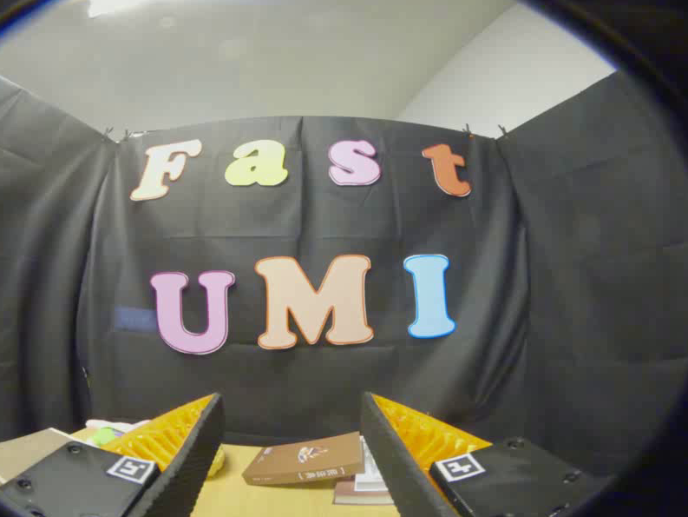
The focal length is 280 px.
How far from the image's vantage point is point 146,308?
81.9 cm

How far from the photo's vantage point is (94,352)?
67.4 centimetres

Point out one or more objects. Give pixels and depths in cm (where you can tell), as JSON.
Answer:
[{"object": "booklet", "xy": [366, 483], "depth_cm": 36.6}, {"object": "yellowish wooden table", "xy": [268, 507]}]

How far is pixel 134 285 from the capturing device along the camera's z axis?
0.840 m

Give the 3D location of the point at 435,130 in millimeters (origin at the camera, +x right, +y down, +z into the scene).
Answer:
(420, -651, 1104)

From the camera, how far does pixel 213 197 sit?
0.985 m

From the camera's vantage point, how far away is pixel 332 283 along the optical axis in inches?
35.62

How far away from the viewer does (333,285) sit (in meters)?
0.903

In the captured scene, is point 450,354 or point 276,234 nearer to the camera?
point 450,354

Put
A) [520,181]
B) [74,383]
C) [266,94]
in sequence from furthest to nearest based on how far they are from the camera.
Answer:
[266,94], [520,181], [74,383]

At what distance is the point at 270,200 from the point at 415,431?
3.281ft

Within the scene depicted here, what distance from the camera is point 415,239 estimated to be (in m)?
0.963

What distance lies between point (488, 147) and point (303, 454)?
1418 millimetres

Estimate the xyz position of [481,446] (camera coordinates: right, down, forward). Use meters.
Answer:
(0.058, 0.078, 0.076)

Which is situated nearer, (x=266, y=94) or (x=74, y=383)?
(x=74, y=383)

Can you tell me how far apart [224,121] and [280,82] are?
85.8 centimetres

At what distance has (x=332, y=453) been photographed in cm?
47.2

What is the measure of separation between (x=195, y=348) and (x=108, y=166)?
1080mm
